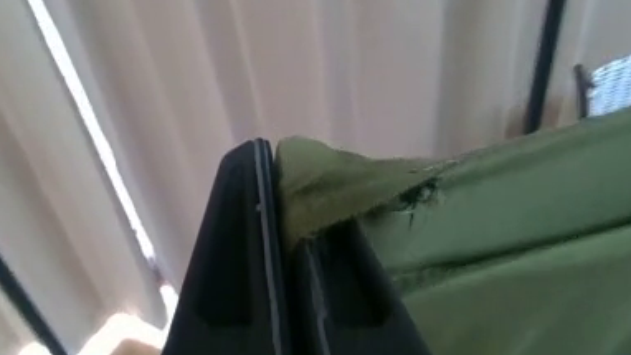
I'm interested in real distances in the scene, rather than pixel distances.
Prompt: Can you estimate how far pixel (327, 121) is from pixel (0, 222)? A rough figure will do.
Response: roughly 60 cm

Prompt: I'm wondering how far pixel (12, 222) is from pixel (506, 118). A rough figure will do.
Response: roughly 94 cm

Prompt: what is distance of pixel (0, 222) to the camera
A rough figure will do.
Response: roughly 86 cm

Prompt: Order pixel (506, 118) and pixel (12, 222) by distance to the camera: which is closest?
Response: pixel (12, 222)

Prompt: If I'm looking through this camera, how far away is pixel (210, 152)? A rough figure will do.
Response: roughly 93 cm

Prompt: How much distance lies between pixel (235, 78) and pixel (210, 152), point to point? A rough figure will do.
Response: roughly 14 cm

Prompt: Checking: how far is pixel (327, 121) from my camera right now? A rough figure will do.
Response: roughly 99 cm

